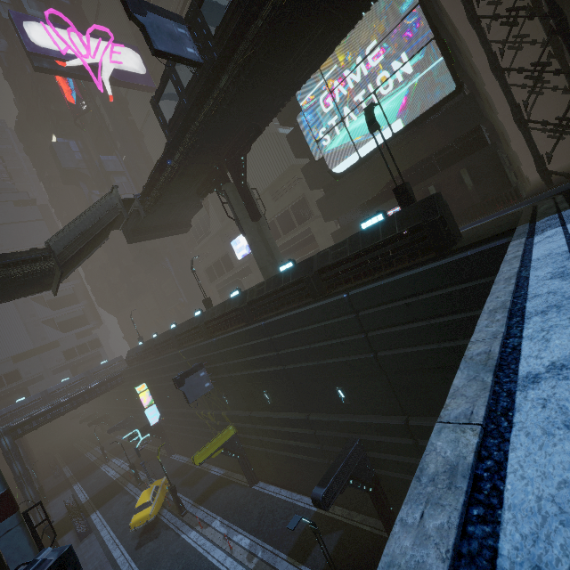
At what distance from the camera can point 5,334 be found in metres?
62.6

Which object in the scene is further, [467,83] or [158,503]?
[158,503]

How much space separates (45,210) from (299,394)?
304ft

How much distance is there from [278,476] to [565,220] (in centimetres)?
2226

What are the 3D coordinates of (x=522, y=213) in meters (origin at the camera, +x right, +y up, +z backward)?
(8.70, 2.63, -10.45)

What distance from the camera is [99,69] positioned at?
115 feet

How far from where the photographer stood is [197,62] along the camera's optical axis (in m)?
13.3

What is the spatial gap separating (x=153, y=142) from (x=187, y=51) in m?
37.6

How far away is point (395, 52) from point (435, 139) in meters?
5.68

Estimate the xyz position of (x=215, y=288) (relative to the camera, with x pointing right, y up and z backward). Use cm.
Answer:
(-1112, -50, -4591)

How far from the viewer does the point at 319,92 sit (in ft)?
68.2

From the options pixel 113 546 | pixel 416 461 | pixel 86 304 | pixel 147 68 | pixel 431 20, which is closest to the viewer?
pixel 416 461

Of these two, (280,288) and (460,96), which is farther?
(460,96)

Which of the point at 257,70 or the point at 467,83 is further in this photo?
the point at 467,83

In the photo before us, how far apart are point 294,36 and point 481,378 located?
15.8 m

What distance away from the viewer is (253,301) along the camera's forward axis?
56.7 ft

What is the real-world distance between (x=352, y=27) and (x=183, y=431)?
118 feet

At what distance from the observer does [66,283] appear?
72438 millimetres

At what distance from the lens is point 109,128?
174 ft

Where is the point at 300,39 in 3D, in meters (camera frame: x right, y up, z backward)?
(0.71, 11.15, -12.95)

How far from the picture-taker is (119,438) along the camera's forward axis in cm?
5362

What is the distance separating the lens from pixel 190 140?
17.0 metres

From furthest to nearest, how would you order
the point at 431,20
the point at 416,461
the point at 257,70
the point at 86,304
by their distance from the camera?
1. the point at 86,304
2. the point at 431,20
3. the point at 257,70
4. the point at 416,461
